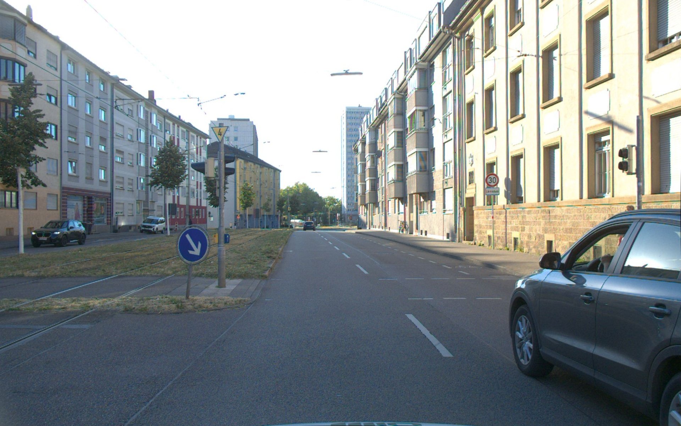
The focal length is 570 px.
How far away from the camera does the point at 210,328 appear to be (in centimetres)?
817

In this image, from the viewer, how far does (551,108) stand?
67.3ft

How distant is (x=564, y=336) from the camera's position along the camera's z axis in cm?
492

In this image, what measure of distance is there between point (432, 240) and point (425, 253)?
8.40m

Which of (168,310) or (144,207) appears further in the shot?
(144,207)

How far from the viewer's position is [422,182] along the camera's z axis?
39.7m

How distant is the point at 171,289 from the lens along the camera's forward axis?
12.4 meters

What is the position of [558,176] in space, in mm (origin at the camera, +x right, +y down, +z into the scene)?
(7580, -1109, 20452)

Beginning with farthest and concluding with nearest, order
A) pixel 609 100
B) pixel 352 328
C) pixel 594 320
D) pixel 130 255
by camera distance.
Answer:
pixel 130 255 → pixel 609 100 → pixel 352 328 → pixel 594 320

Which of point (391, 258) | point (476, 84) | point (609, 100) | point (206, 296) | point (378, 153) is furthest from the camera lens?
point (378, 153)

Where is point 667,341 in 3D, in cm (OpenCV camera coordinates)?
(198, 78, 354)

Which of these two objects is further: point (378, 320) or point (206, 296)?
point (206, 296)

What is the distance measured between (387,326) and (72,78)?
168ft

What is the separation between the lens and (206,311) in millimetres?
9586

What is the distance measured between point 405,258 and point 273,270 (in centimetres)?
661

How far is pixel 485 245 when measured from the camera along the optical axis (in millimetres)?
27607

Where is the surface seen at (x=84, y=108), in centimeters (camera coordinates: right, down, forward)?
(-2444, -901, 5345)

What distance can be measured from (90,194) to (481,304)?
2040 inches

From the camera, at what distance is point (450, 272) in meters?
16.9

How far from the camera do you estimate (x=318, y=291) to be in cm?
1246

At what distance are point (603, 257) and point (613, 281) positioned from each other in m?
0.43

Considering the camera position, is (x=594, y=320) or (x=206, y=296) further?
(x=206, y=296)

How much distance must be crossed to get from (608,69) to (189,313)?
14096 mm
